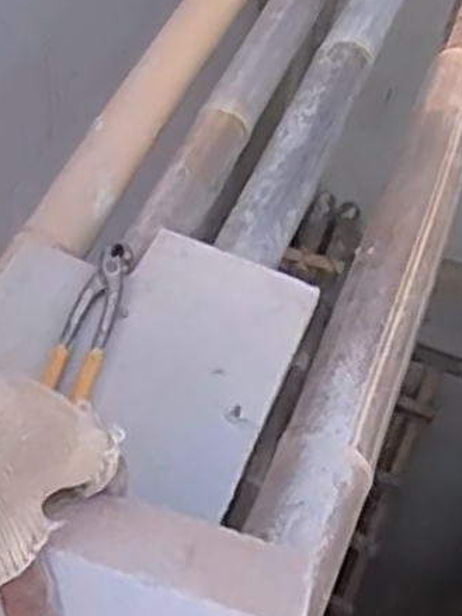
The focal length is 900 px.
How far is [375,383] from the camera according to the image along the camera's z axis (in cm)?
70.6

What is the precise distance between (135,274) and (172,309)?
0.045m

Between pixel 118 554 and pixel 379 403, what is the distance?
32.1 centimetres

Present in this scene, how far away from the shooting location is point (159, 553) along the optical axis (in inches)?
17.26

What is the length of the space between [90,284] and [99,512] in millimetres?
309

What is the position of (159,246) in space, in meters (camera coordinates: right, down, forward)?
(-0.063, -0.054, 0.792)

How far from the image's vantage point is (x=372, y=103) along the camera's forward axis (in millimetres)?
2263

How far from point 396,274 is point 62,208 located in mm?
296

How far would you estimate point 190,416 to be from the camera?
695 mm

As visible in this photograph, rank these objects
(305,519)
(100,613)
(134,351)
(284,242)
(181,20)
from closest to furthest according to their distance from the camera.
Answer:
1. (100,613)
2. (305,519)
3. (134,351)
4. (284,242)
5. (181,20)

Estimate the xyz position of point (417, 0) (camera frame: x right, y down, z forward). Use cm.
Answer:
(42.5, -69.9, 204.6)

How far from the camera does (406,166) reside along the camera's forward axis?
857mm

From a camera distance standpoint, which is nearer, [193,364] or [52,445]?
[52,445]

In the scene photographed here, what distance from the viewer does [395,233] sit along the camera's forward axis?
0.806 m

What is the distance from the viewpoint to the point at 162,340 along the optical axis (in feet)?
2.390

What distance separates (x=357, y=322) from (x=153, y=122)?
0.312 m

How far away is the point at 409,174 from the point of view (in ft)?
2.778

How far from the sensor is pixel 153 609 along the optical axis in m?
0.417

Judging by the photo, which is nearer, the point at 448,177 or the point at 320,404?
the point at 320,404

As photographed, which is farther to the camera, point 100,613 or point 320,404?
point 320,404

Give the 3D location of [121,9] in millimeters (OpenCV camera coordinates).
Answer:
(-181, -500, 1458)

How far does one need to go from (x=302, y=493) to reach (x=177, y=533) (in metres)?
0.207

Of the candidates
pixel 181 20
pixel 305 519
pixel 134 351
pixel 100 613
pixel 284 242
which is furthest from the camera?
pixel 181 20
